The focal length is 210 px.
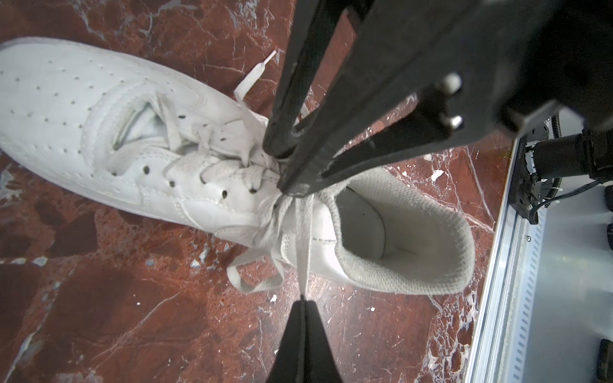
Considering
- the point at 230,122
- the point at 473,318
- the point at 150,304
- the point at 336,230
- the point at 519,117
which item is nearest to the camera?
the point at 519,117

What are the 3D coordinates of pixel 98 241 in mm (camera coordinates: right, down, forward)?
(-145, 33, 150)

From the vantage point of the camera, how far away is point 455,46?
0.137 ft

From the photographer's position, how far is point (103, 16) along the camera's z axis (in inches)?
6.42

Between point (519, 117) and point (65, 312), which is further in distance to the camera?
point (65, 312)

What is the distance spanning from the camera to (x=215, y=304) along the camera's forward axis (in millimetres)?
175

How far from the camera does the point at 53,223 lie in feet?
0.46

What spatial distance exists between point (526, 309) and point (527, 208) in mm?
155

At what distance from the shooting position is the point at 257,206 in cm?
10.4

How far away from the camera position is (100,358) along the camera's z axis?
145mm

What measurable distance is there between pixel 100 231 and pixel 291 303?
157 millimetres

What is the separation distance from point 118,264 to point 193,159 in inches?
4.36

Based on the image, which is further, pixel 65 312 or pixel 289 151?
pixel 65 312

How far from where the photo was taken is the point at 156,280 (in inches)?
6.34

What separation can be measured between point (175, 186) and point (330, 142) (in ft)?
0.27

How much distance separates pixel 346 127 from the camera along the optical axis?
0.202 feet

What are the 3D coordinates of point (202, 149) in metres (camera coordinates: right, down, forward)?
(-0.053, -0.020, 0.111)

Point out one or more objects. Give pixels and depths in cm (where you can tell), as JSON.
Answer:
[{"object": "flat white lace", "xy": [303, 238]}, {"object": "shoe", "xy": [99, 116], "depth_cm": 10.4}]
